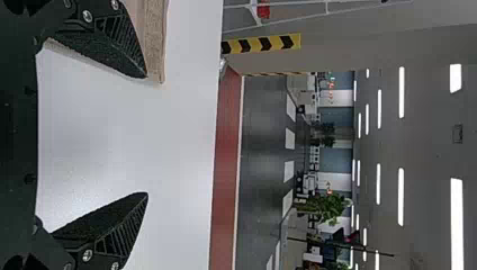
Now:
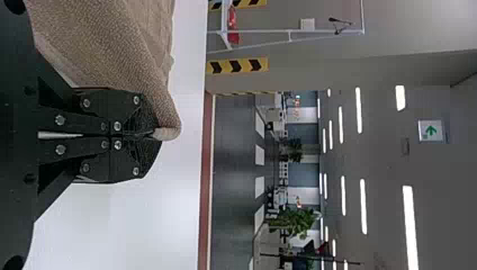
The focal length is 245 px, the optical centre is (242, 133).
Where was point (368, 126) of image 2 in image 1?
[411, 110]
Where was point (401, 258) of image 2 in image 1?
[442, 255]
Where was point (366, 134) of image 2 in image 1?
[408, 119]
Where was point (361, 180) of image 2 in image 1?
[400, 169]
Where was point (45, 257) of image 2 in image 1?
out of view
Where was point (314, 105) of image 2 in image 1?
[350, 87]
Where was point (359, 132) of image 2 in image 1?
[400, 117]
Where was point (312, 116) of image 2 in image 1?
[347, 99]
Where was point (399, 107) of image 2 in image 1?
[453, 89]
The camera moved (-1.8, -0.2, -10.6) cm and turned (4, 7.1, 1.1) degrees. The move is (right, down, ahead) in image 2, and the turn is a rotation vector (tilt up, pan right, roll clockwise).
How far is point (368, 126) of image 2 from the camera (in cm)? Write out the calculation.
In image 1: (411, 110)
Lens distortion: small
With the camera's turn undone = (411, 110) rotated by (-4, -7.1, -1.1) degrees = (369, 126)
Disparity in x = 369 - 368 = 1 px, too small to triangulate
Depth: about 551.6 cm
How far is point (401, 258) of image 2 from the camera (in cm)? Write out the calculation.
In image 1: (442, 255)
Lens distortion: small
With the camera's turn undone = (442, 255) rotated by (-4, -7.1, -1.1) degrees = (404, 262)
Disparity in y = 262 - 258 = 4 px, too small to triangulate
Depth: about 389.7 cm
